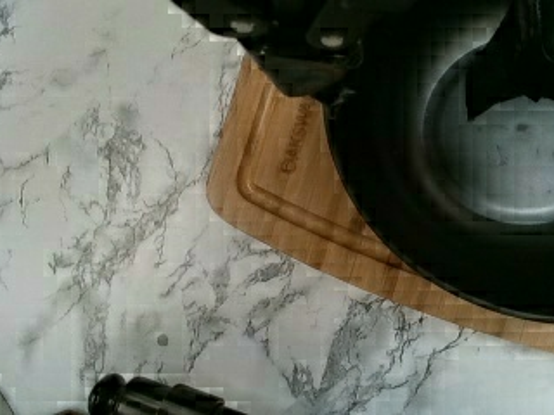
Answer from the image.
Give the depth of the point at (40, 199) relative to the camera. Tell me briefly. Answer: Somewhere near 0.330 meters.
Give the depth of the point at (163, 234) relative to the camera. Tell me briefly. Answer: Somewhere near 0.306 meters.
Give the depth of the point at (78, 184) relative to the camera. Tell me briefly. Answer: Somewhere near 0.324 meters.
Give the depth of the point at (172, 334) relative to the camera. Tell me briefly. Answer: Somewhere near 0.298 meters.
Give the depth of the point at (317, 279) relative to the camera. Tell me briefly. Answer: Somewhere near 0.281 meters.
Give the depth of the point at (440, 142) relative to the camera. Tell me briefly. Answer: Somewhere near 0.253 meters.
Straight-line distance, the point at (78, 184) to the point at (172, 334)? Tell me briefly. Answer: Best guess: 0.106 meters.
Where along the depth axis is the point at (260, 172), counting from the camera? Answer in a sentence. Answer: It's roughly 0.276 meters from the lens.
